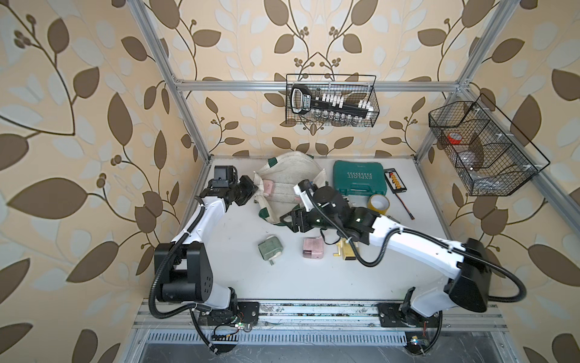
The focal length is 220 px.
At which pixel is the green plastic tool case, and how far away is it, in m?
(352, 178), 1.067 m
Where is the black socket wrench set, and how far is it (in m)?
(321, 107), 0.867 m
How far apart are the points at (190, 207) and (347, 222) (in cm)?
83.3
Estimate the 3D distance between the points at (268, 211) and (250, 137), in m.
0.466
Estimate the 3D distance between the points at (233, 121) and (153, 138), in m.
0.359
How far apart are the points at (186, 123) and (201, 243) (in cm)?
80.4
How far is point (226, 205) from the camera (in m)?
0.624
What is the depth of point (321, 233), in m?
0.643
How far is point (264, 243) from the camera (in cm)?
86.0
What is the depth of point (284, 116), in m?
0.852
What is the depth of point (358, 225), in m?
0.536
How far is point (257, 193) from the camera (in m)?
0.861
